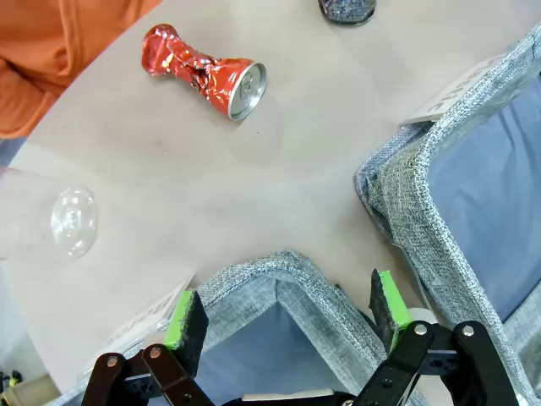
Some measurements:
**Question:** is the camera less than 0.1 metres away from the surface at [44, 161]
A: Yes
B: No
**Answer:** B

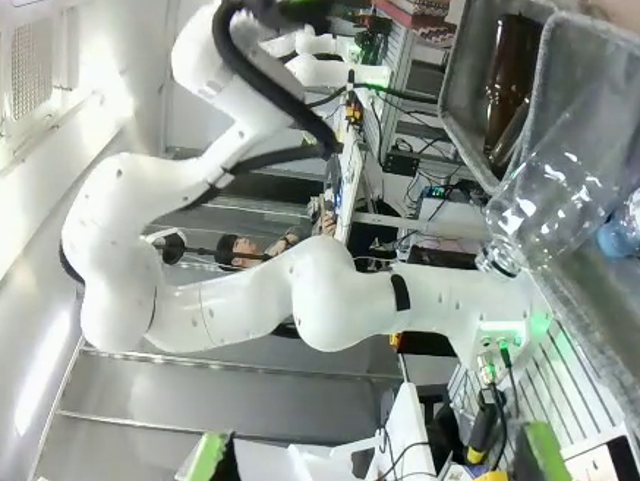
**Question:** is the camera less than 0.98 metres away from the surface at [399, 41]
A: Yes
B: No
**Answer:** B

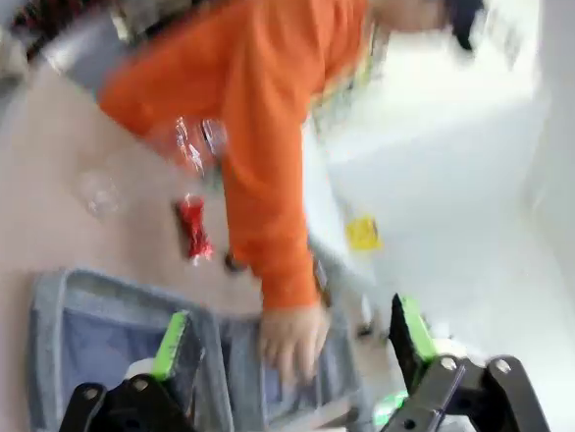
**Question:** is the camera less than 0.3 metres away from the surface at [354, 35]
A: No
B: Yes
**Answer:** A

